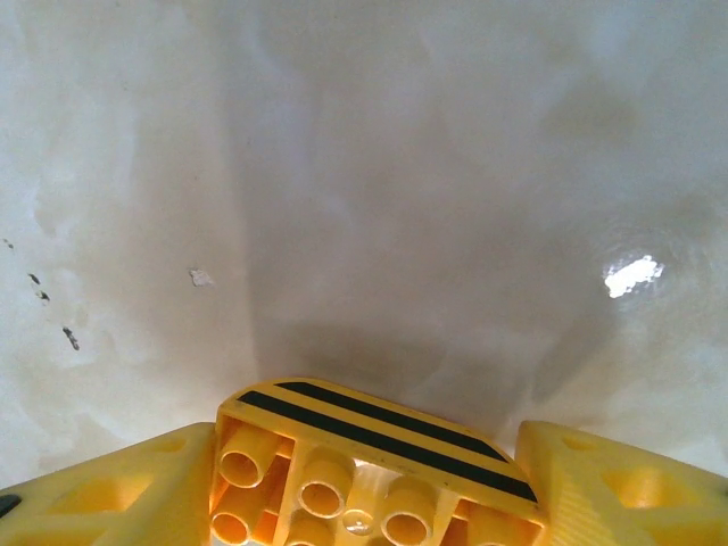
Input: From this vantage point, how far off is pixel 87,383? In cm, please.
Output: 11.2 cm
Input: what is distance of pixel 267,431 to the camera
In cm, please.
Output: 8.6 cm
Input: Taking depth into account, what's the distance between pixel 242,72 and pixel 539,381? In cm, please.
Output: 8.3 cm
